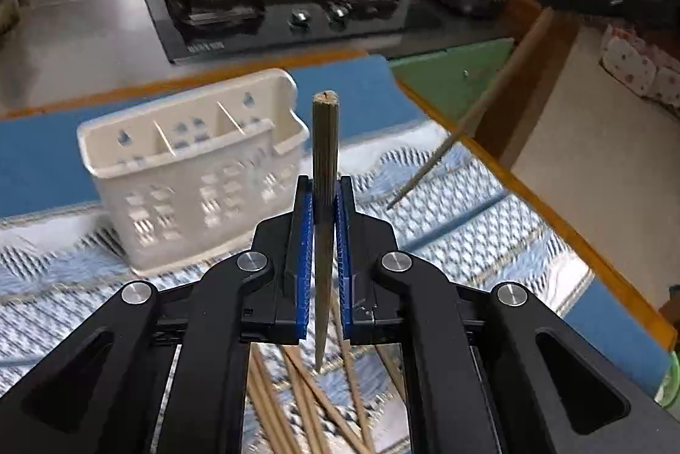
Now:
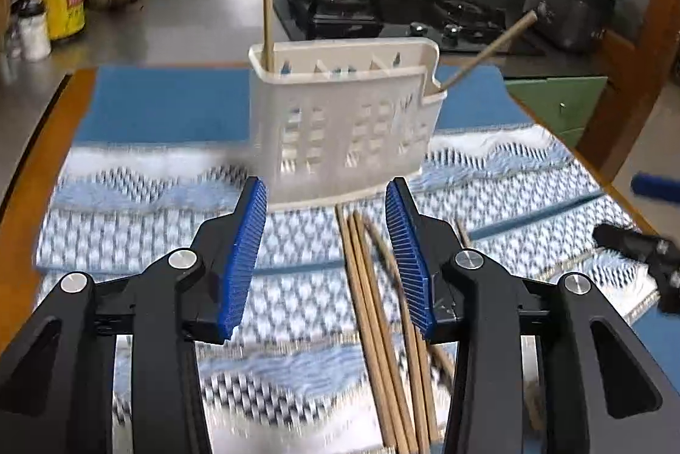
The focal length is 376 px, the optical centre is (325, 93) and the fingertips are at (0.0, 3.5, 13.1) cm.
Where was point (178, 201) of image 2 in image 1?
[59, 281]
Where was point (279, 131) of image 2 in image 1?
[125, 213]
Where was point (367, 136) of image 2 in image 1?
[220, 197]
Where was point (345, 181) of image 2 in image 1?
[211, 238]
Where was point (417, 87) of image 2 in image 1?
[265, 141]
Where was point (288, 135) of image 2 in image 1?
[137, 214]
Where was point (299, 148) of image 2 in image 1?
[152, 221]
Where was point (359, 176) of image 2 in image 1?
[226, 230]
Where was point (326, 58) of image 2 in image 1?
[168, 119]
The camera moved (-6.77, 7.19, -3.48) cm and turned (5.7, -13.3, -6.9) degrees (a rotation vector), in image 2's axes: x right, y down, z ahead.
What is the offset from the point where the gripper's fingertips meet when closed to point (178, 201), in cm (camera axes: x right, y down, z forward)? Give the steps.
Match in image 1: (59, 281)
Lens distortion: too large to triangulate
Depth ≈ 32.9 cm
Right of the camera ≈ -14.1 cm
Down from the camera ≈ 10.4 cm
Offset = (right, down, depth) - fingertips = (-14.1, 10.4, 32.9) - (0.0, 3.5, 13.1) = (-14.1, 6.9, 19.8) cm
Would closing now pinch that exact spot? no
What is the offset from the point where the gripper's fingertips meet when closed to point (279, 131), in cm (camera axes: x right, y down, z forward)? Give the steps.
Match in image 1: (125, 213)
Lens distortion: too large to triangulate
Depth ≈ 30.2 cm
Right of the camera = (x - centre x) * depth / focal length = (279 - 325) * 30.2 / 376 = -3.7 cm
Down from the camera = (y - centre y) * depth / focal length = (131 - 93) * 30.2 / 376 = 3.1 cm
Offset = (right, down, depth) - fingertips = (-3.7, 3.1, 30.2) - (0.0, 3.5, 13.1) = (-3.7, -0.4, 17.1) cm
Would closing now pinch that exact spot? no
